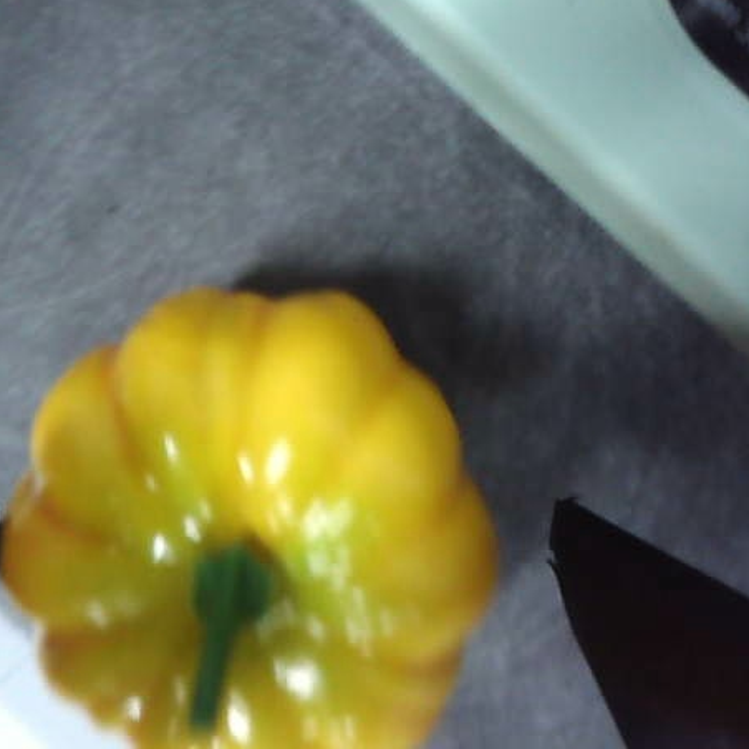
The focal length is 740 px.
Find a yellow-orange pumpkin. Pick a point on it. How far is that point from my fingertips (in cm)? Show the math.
Where the fingertips would meet: pixel (279, 528), depth ≈ 12.3 cm
Yellow-orange pumpkin: pixel (246, 509), depth ≈ 11.0 cm
Ahead = object depth - fingertip depth = 11.0 - 12.3 = -1.3 cm
Right of the fingertips ≈ -0.5 cm
Down from the fingertips ≈ -0.6 cm
Straight-line distance = sqrt(ahead^2 + right^2 + down^2) = sqrt((-1.3)^2 + (-0.5)^2 + (-0.6)^2) = 1.5 cm
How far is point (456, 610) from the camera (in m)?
0.109
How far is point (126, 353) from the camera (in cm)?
12.0
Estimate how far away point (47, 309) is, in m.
0.164
